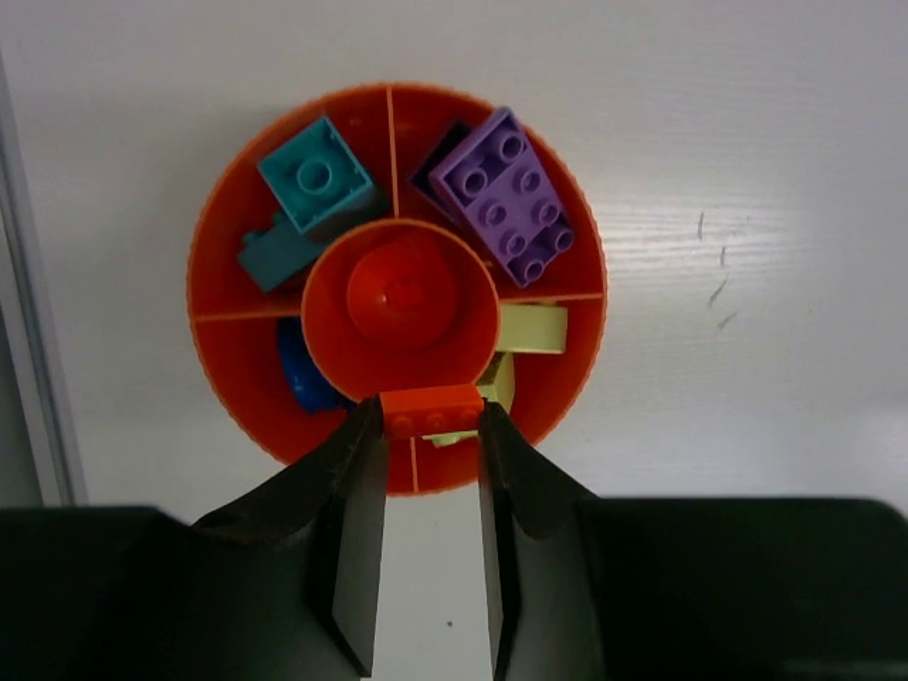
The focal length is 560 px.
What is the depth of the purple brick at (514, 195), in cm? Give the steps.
Real span ≈ 3.0 cm
Endpoints: (475, 231), (543, 170)
Span in the image = √((543 − 475)² + (231 − 170)²) = 91 px
Distance = focal length × real span ÷ span in the image = 560 × 3.0 ÷ 91 = 18.5 cm
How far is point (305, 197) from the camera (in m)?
0.200
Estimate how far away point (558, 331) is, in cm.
22.4
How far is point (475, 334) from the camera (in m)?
0.204
